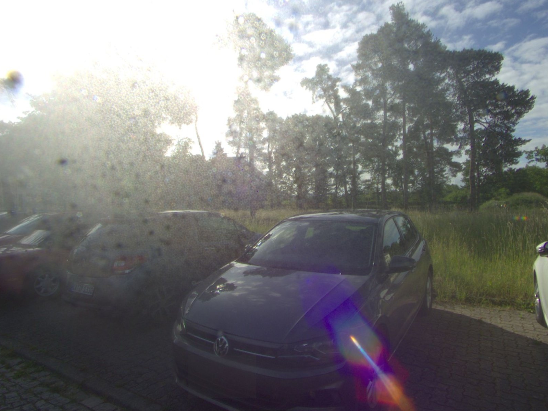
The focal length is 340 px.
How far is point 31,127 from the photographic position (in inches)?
585

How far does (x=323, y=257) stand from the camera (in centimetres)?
438

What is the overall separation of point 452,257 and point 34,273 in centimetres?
784

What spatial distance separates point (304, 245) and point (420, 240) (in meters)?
1.52

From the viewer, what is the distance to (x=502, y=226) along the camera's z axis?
876cm

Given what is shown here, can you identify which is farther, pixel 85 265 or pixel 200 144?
pixel 200 144

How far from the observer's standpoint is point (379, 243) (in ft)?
10.3

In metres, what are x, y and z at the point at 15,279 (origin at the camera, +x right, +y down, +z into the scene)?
(-4.08, 1.13, 5.24)

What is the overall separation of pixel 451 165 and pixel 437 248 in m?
45.0

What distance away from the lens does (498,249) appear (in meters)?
7.60

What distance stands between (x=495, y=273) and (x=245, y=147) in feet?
183

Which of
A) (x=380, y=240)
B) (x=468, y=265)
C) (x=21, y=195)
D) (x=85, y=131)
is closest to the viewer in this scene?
(x=380, y=240)

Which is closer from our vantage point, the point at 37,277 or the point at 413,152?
the point at 37,277

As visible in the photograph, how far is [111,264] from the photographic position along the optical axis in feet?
13.3

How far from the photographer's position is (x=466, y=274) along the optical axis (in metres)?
5.82

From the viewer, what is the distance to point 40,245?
5.75 m

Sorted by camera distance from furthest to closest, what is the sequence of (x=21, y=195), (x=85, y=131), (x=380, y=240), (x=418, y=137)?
(x=21, y=195) → (x=418, y=137) → (x=85, y=131) → (x=380, y=240)

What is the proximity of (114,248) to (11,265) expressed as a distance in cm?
243

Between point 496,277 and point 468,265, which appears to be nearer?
point 496,277

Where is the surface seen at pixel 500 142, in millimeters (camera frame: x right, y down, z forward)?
(26531, -7060, 39855)

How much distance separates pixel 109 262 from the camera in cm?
414

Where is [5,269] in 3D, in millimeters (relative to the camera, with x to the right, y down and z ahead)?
(-4202, 958, 5201)

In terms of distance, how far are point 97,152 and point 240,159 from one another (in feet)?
98.2
